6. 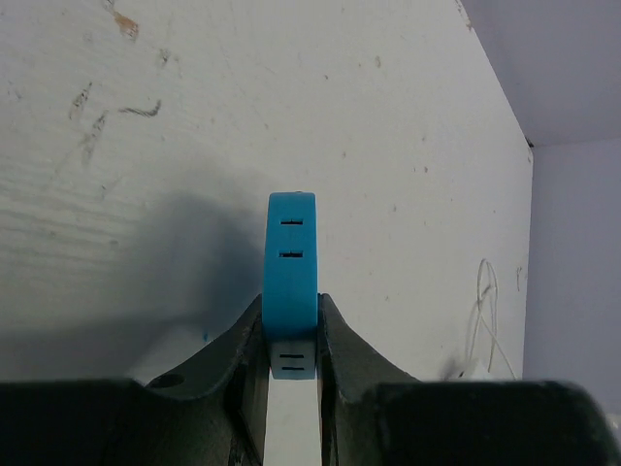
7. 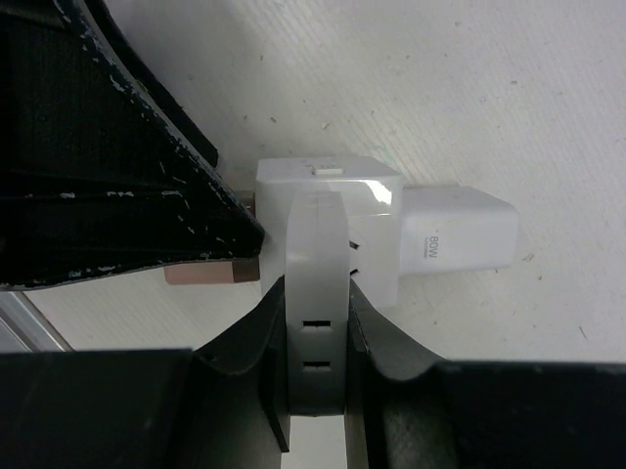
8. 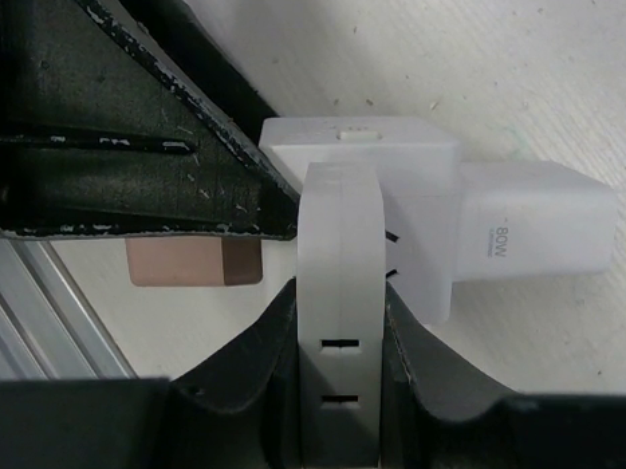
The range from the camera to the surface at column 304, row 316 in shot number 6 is 115 mm.
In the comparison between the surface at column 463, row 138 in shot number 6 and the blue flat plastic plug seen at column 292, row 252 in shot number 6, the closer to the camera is the blue flat plastic plug seen at column 292, row 252 in shot number 6.
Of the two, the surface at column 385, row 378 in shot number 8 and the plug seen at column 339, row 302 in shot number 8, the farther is the plug seen at column 339, row 302 in shot number 8.
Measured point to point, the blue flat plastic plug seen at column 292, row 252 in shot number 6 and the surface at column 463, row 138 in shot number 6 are 353 mm apart.
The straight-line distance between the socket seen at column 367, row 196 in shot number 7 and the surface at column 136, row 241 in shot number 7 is 83 mm.
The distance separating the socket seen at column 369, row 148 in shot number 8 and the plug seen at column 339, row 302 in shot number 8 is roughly 60 mm.
